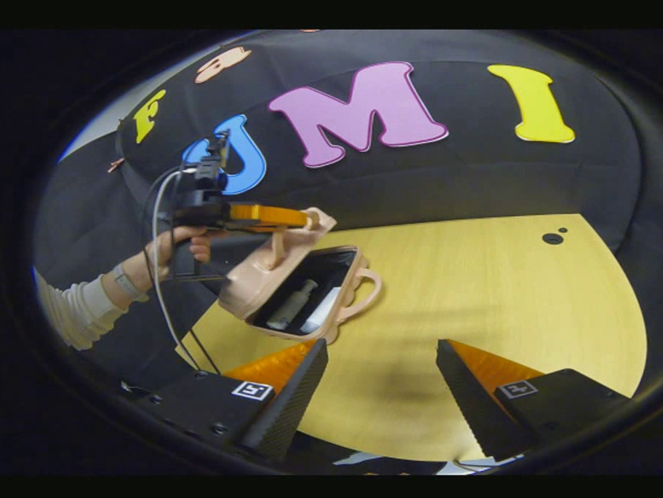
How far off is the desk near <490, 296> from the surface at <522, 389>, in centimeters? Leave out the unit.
35.3

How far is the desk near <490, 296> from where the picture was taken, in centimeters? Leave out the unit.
31.8

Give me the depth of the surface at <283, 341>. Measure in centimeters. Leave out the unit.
45.3

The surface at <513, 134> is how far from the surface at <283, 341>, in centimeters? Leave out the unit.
75.7

